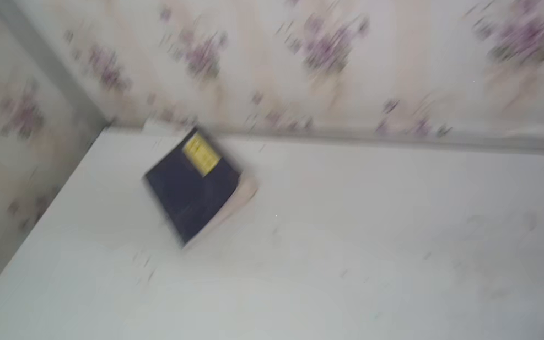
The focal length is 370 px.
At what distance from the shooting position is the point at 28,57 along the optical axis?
25.88 inches

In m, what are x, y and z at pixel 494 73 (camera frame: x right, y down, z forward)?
(0.268, -0.108, 0.468)

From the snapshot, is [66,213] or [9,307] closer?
[9,307]

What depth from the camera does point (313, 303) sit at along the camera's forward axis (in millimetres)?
403

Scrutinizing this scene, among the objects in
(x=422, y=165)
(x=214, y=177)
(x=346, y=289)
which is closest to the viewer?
(x=346, y=289)

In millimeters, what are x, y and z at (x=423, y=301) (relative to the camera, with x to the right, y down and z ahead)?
(151, 123, 378)

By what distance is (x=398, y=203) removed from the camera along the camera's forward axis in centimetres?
44.8

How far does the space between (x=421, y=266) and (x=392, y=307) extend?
0.173 ft

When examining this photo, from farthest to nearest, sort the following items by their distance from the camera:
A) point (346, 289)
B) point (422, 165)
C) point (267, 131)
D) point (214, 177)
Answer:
point (267, 131) → point (214, 177) → point (422, 165) → point (346, 289)

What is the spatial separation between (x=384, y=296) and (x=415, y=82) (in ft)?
0.88

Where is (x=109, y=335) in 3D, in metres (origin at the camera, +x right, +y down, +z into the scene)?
(-0.201, 0.190, 0.440)

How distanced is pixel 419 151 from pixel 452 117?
0.09 meters

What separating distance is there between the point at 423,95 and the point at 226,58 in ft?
0.95

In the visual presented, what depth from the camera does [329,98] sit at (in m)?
0.57

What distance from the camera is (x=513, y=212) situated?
408 millimetres

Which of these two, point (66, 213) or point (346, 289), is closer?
point (346, 289)

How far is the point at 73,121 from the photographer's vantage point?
0.74m

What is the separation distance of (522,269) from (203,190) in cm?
38.1

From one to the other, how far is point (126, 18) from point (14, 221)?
15.69 inches

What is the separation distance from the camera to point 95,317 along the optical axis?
0.46 metres

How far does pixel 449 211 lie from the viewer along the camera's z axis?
16.79 inches

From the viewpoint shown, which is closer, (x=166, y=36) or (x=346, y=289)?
(x=346, y=289)

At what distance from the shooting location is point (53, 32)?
658mm
